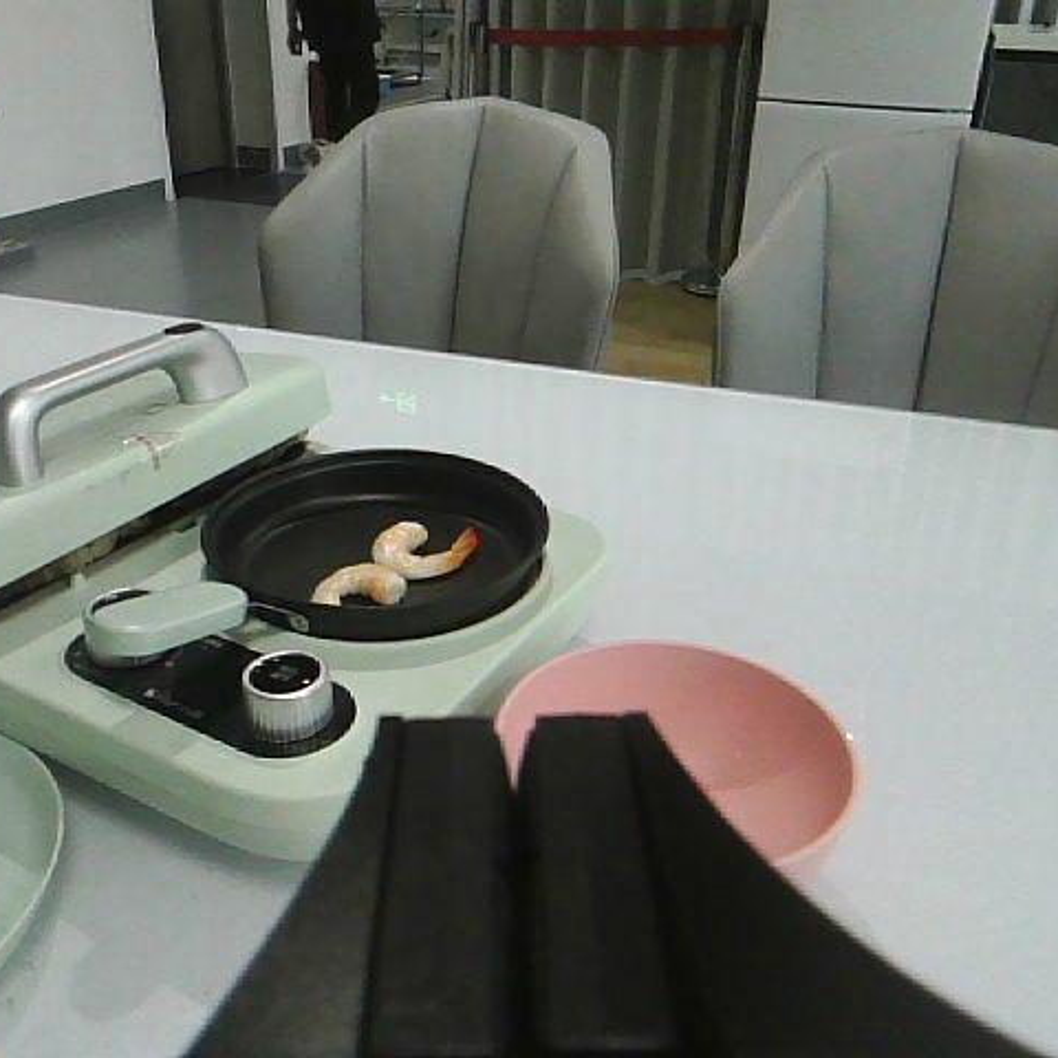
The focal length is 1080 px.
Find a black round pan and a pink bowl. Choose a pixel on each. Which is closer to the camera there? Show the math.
Black round pan: at (307, 519), depth ≈ 56.2 cm
Pink bowl: at (772, 759), depth ≈ 42.0 cm
Depths: 42.0 < 56.2
Answer: pink bowl
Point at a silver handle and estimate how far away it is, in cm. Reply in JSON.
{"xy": [195, 353], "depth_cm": 53.3}
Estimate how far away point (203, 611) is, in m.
0.403
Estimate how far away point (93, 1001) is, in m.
0.362
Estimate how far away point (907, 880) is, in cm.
41.9
